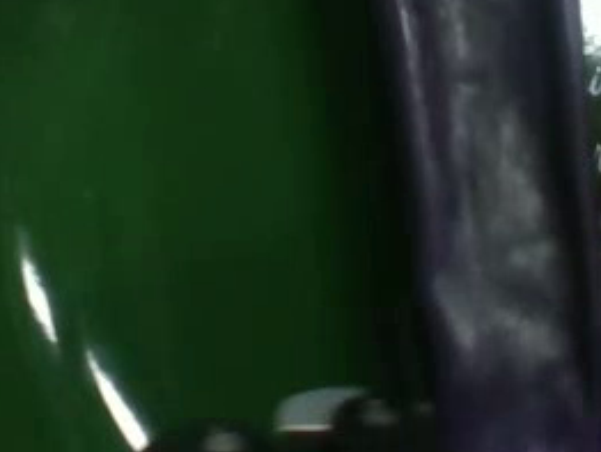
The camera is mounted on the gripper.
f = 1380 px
measured depth of the spot at <102, 388> ... 22.8 centimetres
measured depth of the spot at <118, 221> ... 23.5 centimetres
measured depth of the spot at <430, 239> ... 20.1 centimetres
measured depth of the spot at <237, 315> ... 23.2 centimetres
measured depth of the spot at <512, 157> ... 20.2 centimetres
measured depth of the spot at <377, 214> ... 23.4 centimetres
real distance the spot at <237, 315> to the spot at <102, 388> ... 2.5 centimetres
the spot at <512, 157> distance from the spot at <430, 239> ... 1.7 centimetres
